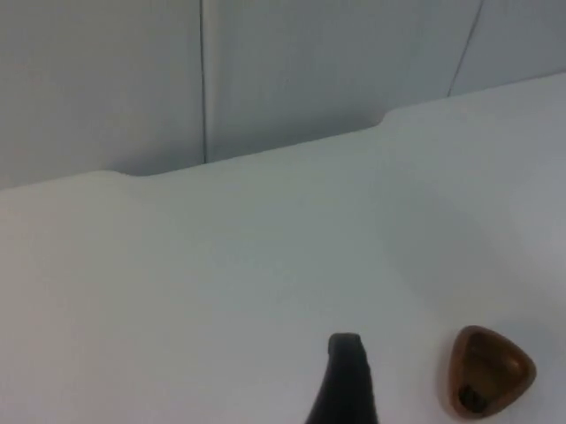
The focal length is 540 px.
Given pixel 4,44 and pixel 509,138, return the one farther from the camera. Pixel 509,138.
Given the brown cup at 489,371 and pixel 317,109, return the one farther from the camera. Pixel 317,109.
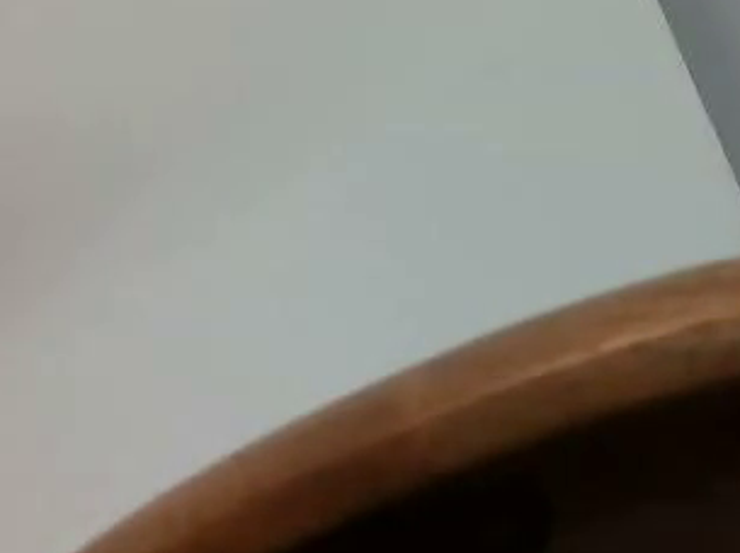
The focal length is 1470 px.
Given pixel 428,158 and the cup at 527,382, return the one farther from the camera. Pixel 428,158.
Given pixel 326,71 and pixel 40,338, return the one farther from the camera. Pixel 326,71.
